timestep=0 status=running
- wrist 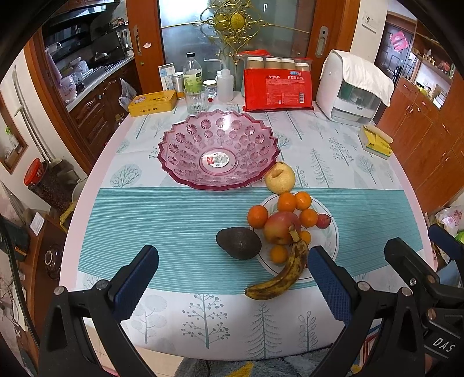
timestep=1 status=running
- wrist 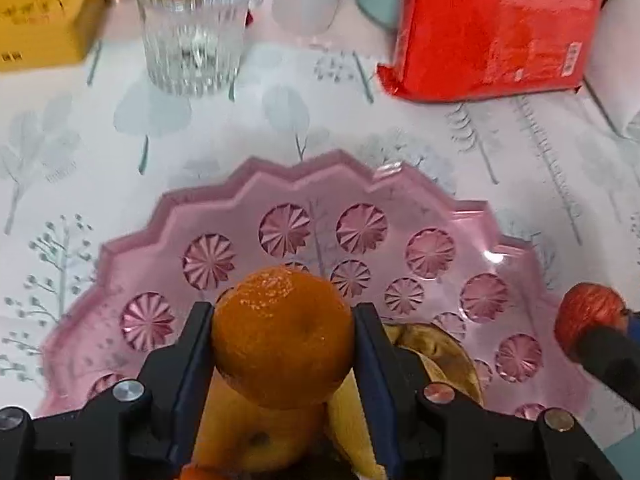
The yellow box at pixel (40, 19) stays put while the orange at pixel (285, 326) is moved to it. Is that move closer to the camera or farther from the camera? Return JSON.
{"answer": "farther"}

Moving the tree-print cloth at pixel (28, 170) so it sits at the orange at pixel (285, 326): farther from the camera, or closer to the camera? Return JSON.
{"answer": "closer"}

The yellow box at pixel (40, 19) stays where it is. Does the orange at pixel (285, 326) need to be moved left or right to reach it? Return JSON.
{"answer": "left"}

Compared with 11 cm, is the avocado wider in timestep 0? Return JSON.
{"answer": false}

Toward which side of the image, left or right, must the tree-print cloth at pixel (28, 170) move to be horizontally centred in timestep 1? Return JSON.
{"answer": "right"}

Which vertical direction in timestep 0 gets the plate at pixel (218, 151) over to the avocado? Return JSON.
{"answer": "down"}

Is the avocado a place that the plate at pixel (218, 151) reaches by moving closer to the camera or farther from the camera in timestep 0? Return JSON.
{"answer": "closer"}

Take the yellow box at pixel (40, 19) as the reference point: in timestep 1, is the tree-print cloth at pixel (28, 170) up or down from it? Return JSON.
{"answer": "down"}

